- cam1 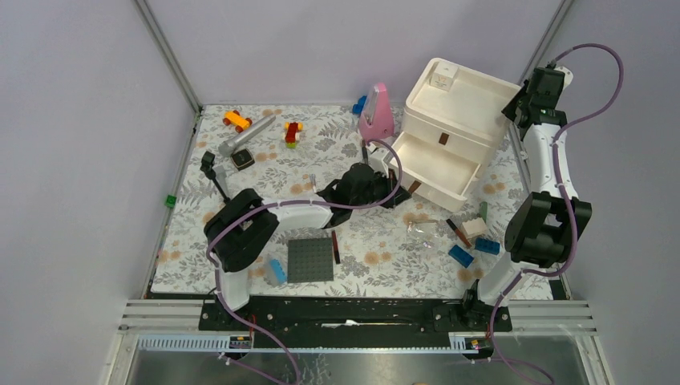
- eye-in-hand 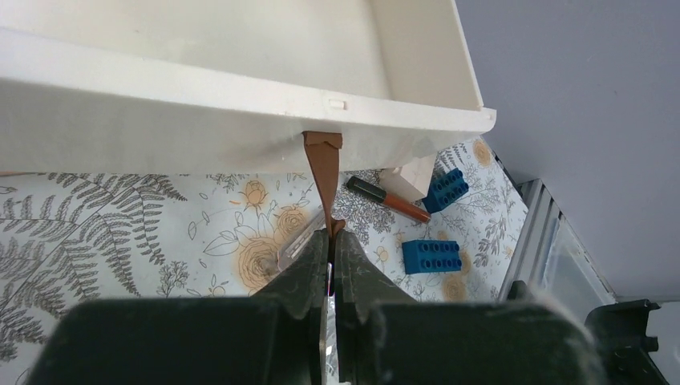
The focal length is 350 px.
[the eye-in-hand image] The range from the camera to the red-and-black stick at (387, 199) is 13.4 inches.
